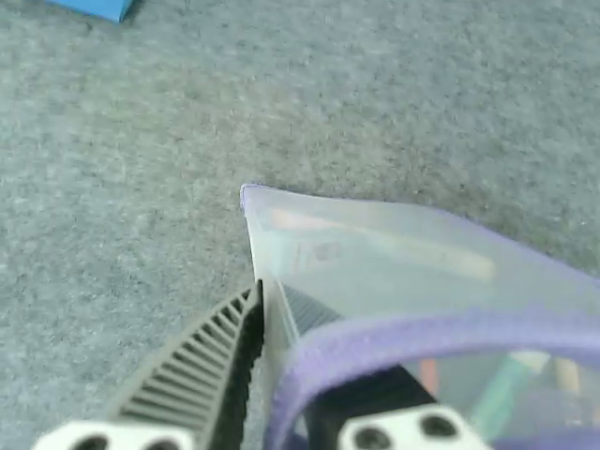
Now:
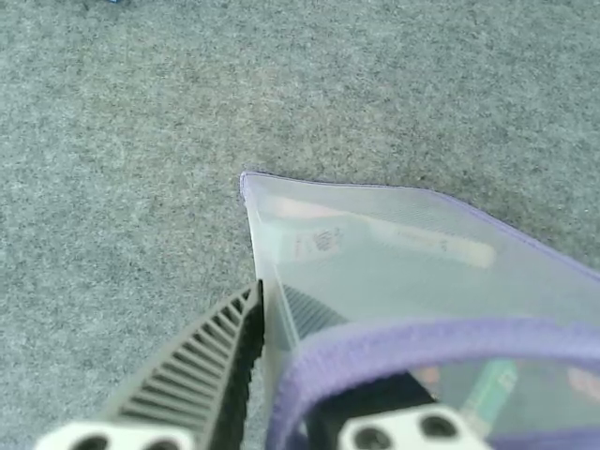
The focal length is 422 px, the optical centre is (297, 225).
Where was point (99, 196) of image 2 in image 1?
[100, 210]
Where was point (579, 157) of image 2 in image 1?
[575, 170]
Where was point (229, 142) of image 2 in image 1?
[229, 157]
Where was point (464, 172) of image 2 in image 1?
[461, 185]
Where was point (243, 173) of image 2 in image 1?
[243, 186]
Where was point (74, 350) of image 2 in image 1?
[74, 363]
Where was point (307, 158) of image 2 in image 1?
[306, 173]
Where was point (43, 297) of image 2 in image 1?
[43, 310]
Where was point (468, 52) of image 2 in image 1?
[463, 69]
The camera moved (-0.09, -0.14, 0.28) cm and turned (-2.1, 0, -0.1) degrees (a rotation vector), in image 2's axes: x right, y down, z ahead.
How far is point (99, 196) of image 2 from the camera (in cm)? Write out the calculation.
Match in image 1: (100, 210)
Lens distortion: small
Corrected for the turn = (100, 210) rotated by (2.1, 0, 0.1) degrees = (100, 194)
Parallax in y = 194 − 196 = -2 px, too small to triangulate
Depth ≈ 27.6 cm
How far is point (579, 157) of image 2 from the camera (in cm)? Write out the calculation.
Match in image 1: (575, 170)
Lens distortion: small
Corrected for the turn = (575, 170) rotated by (2.1, 0, 0.1) degrees = (577, 155)
Parallax in x = 577 − 579 = -2 px, too small to triangulate
Depth ≈ 29.8 cm
